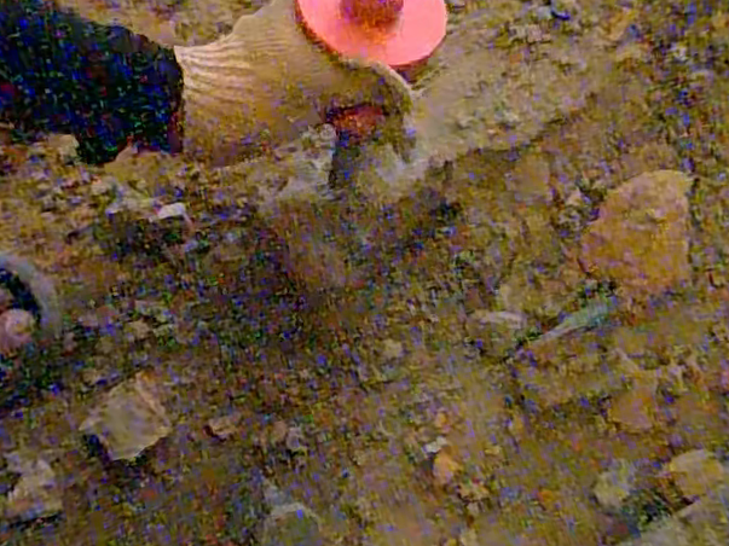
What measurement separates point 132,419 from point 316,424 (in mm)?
121

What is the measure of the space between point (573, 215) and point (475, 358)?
12.3 centimetres

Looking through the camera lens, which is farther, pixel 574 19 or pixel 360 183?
pixel 574 19

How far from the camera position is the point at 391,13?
0.362 meters

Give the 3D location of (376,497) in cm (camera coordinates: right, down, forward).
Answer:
(0.8, 15.1, 48.9)

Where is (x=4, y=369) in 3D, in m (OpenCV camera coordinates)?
(-0.237, 0.063, 0.488)

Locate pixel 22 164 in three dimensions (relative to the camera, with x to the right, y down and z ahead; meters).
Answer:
(-0.250, -0.079, 0.541)

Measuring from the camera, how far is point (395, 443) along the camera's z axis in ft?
1.635

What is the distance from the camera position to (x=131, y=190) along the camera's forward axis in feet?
1.689

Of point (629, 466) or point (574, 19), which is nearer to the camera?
point (629, 466)

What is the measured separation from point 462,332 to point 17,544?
1.064 ft

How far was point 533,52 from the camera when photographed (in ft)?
1.721

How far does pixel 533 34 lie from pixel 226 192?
24.9cm

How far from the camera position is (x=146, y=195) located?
51.7 cm

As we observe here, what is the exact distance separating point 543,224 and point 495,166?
0.178 feet

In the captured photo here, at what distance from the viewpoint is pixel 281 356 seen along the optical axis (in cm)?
50.6

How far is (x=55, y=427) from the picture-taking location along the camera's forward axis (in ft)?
1.631

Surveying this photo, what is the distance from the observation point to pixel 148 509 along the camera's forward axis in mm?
495

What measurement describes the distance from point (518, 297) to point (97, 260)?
30.1cm

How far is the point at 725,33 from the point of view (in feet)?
1.792
